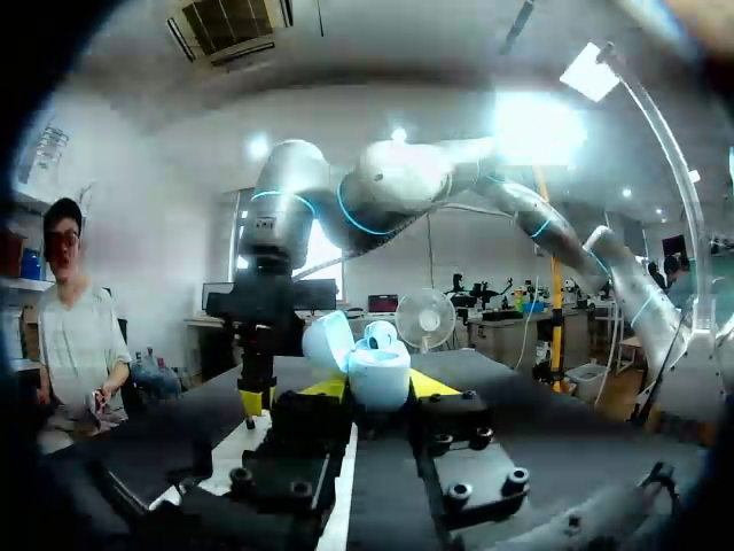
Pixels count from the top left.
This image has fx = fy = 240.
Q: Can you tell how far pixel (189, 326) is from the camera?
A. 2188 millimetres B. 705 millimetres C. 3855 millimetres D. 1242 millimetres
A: A.
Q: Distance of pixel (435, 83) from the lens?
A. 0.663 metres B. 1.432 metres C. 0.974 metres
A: B.
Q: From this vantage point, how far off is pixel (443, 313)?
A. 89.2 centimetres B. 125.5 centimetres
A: B.
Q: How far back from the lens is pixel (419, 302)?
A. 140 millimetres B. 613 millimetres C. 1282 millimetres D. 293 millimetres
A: C.
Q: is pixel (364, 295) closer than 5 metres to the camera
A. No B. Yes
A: B.
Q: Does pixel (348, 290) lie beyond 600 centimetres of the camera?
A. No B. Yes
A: A.
